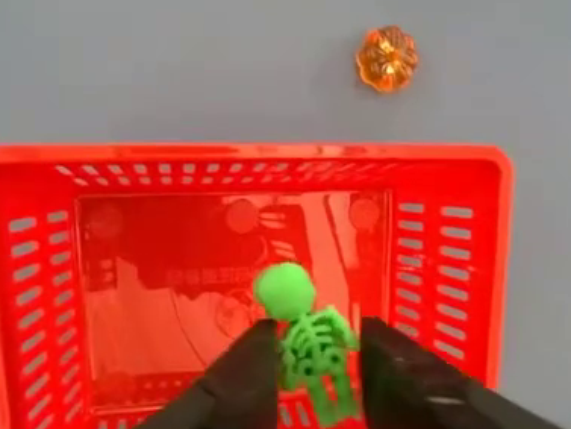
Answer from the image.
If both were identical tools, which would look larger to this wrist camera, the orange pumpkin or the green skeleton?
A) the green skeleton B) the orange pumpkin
A
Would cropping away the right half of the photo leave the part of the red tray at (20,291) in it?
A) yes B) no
A
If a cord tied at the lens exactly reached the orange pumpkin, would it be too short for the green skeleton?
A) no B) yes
A
